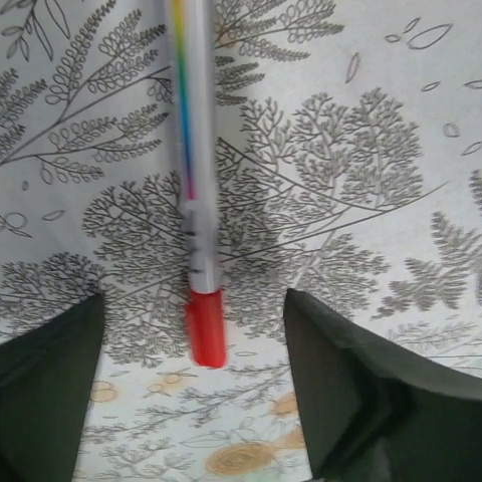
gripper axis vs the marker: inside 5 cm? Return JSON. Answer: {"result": false}
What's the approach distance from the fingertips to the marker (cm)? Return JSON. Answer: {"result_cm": 1.6}
